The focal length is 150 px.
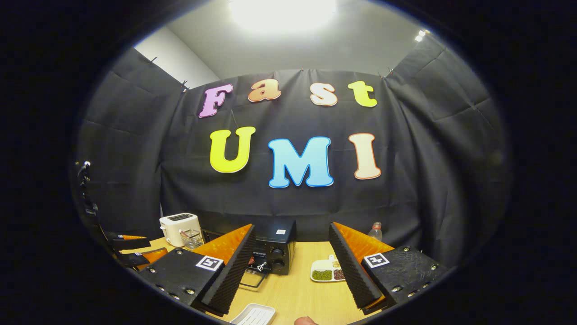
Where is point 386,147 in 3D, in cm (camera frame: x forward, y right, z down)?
(78.0, 63.6, -13.3)

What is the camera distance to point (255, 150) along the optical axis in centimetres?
82.4

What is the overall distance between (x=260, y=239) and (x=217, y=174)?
60.8cm

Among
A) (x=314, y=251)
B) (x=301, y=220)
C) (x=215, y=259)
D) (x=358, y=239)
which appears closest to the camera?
(x=215, y=259)

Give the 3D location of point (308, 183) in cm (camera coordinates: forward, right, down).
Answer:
(75.7, 10.0, 10.9)

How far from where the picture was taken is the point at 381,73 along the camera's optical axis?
979mm

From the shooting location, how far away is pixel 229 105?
2.992 feet

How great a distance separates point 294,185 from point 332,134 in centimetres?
40.7

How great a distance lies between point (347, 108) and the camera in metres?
0.86

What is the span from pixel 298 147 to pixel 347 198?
0.43 metres

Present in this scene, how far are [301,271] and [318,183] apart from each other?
1.645 ft

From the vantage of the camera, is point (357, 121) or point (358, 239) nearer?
point (358, 239)

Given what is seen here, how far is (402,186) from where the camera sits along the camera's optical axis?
706mm

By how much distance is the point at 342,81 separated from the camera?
93.9 cm

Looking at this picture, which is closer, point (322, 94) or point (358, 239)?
point (358, 239)

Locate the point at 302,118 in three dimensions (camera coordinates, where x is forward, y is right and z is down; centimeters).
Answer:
(85.3, 8.1, -33.4)

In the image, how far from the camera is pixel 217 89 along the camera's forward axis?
950 mm

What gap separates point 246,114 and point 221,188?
1.850 ft

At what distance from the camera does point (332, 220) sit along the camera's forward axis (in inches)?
27.62

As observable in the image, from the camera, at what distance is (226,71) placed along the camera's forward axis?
1829mm

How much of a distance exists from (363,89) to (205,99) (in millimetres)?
1303

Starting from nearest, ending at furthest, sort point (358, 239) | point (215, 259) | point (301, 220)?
point (215, 259), point (358, 239), point (301, 220)
